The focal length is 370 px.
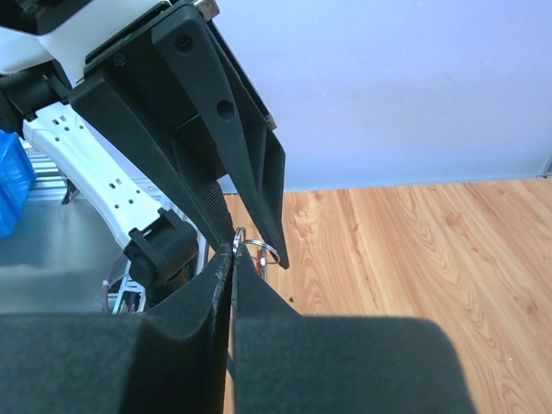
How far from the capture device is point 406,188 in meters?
0.75

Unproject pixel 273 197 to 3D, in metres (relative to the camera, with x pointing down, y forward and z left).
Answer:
(-0.006, 0.206, 0.002)

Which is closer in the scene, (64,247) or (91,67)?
(91,67)

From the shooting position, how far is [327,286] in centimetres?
56.9

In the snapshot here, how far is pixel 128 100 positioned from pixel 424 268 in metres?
0.54

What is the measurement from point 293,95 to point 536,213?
1.581 ft

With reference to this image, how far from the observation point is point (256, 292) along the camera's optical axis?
9.4cm

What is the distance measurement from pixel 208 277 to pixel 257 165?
3.60 inches

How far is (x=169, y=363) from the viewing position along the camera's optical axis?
0.145 ft

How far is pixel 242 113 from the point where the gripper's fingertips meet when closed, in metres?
0.08

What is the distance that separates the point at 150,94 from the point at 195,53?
3.1 cm

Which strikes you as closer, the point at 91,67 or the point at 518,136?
the point at 91,67

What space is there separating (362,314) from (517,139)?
20.62 inches

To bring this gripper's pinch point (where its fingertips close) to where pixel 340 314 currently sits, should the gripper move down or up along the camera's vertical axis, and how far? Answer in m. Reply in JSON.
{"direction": "down", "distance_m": 0.133}

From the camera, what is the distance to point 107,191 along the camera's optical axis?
43.8cm

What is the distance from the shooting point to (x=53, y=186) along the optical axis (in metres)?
0.76

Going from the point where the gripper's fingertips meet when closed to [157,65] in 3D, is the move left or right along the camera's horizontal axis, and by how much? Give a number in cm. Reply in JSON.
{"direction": "left", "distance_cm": 3.5}

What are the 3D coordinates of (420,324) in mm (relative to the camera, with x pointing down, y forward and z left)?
(11, 35, -13)

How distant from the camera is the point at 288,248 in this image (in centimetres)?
62.7

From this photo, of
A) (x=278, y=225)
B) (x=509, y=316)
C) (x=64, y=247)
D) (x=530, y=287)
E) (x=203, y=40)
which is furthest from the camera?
(x=64, y=247)

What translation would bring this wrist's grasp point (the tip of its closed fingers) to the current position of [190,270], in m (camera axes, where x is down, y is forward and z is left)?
(0.075, 0.393, 0.110)

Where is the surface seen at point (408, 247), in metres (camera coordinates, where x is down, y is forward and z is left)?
(0.067, 0.628, -0.217)

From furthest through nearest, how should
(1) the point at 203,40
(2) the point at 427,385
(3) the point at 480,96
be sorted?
(3) the point at 480,96
(1) the point at 203,40
(2) the point at 427,385

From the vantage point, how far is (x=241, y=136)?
168 mm

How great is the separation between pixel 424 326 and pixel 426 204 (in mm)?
724

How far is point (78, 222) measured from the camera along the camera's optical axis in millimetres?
680
